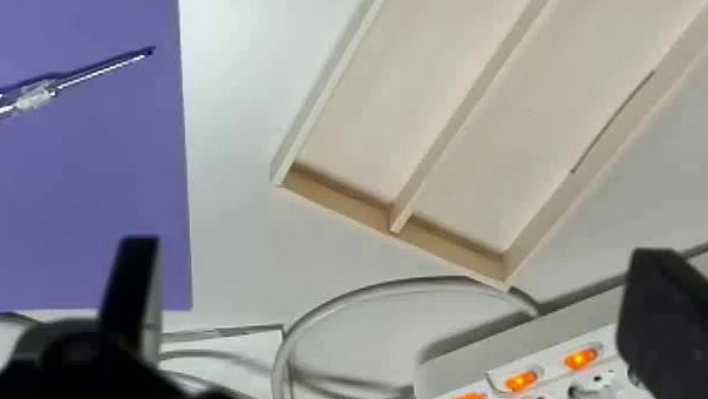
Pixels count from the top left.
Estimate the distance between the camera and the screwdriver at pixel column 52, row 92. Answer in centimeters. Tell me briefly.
52.3 cm.
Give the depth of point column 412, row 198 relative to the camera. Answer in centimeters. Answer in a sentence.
The camera is 56.7 cm from point column 412, row 198.
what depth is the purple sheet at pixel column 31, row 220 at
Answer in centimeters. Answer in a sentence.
That's 57.6 cm.
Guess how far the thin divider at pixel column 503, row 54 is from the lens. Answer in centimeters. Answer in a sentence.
I'd say 52.6 cm.
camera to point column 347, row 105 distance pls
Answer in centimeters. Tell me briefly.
54.4 cm from the camera.
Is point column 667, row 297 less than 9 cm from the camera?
No.
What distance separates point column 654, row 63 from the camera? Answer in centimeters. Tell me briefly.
Close to 54.3 cm.
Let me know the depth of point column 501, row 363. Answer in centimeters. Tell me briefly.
Maybe 62.1 cm.
